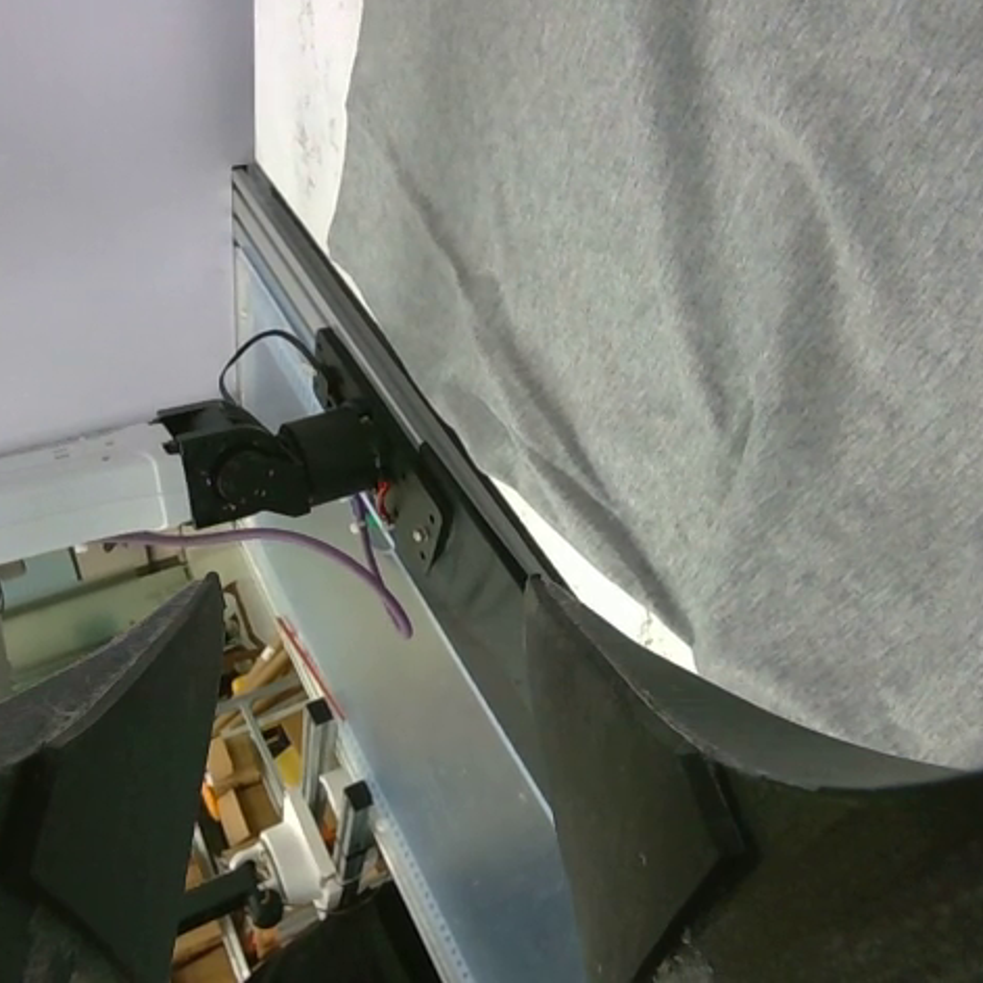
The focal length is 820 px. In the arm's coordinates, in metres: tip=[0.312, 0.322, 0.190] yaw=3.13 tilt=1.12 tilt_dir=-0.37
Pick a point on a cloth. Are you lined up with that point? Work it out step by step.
Cloth: at (704, 247)
Spot straight below the gripper: (958, 402)
Error right in the picture ~ -0.096 m
Error up in the picture ~ 0.019 m
Picture right, in the arm's axes = (cos(yaw), sin(yaw)) = (cos(3.13), sin(3.13)) = (-1.000, 0.012)
Picture up, in the arm's axes = (-sin(yaw), cos(yaw)) = (-0.012, -1.000)
Move = error right * picture right + error up * picture up = -0.096 * (-1.000, 0.012) + 0.019 * (-0.012, -1.000) = (0.096, -0.020) m
Goal = tip + move = (0.312, 0.322) + (0.096, -0.020) = (0.408, 0.302) m
Distance to move = sqrt(0.096**2 + (-0.020)**2) = 0.098 m
Lined up (within 0.02 m)? 0.098 >= 0.02, so no
